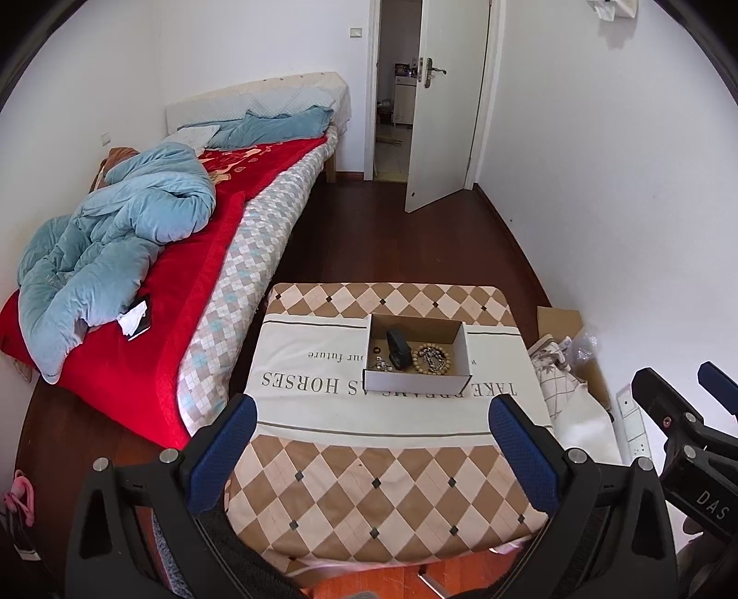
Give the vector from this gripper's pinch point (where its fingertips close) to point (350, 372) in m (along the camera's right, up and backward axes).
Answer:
(-0.039, -0.076, -0.390)

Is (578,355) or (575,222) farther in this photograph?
(575,222)

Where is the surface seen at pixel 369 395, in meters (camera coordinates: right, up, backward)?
(-0.004, -0.146, -0.489)

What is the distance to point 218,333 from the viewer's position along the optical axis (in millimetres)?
549

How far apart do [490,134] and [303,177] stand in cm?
158.8

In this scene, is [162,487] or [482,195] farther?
[482,195]

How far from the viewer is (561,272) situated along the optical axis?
1108mm

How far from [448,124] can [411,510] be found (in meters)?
2.038

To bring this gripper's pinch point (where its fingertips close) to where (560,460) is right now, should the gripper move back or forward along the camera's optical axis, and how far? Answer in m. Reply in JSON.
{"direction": "back", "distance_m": 0.069}

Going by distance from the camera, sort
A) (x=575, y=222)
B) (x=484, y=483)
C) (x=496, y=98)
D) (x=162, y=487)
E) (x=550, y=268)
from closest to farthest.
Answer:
(x=162, y=487) → (x=484, y=483) → (x=575, y=222) → (x=550, y=268) → (x=496, y=98)

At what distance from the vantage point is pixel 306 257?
148.0 centimetres

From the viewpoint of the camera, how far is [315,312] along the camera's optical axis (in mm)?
615

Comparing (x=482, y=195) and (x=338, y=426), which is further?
(x=482, y=195)

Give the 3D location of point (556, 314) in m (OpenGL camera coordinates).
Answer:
(0.713, -0.008, -0.921)

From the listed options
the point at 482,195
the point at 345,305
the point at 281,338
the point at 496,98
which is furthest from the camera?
the point at 482,195

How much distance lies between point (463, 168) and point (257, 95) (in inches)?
69.47

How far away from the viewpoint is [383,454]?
0.417 meters

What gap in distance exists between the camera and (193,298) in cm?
55.7

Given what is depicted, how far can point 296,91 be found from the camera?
1543mm

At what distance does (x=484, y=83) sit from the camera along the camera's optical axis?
4.873 feet

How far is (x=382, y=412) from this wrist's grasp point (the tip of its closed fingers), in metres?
0.364

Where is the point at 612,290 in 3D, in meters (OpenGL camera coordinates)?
(0.887, 0.082, -0.757)

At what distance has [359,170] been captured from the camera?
217.9 centimetres

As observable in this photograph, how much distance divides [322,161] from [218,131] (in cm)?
107.2

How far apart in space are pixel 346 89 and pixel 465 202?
1287mm

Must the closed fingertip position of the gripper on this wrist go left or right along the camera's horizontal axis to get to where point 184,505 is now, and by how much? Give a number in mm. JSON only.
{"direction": "left", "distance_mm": 45}

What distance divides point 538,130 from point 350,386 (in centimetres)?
162.8
